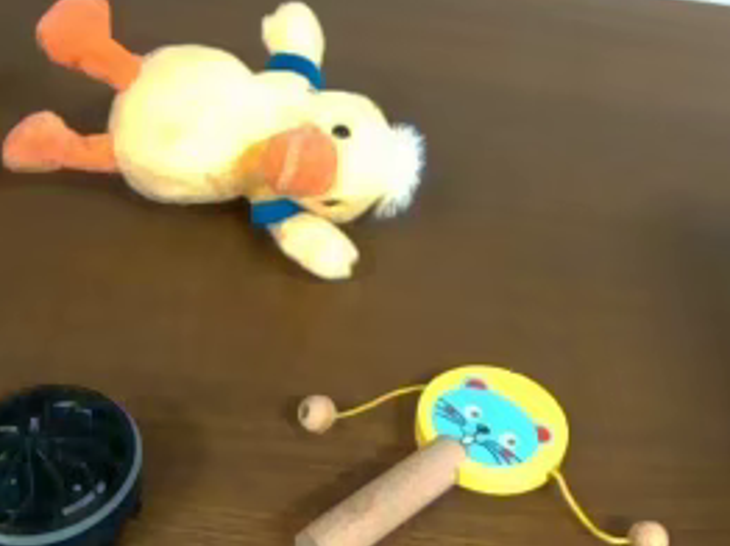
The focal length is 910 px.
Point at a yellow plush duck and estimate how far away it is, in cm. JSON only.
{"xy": [227, 135], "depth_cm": 33.7}
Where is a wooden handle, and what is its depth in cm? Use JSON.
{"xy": [360, 519], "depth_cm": 25.1}
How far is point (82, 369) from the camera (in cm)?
29.9
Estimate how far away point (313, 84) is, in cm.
35.2
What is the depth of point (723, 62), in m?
0.534
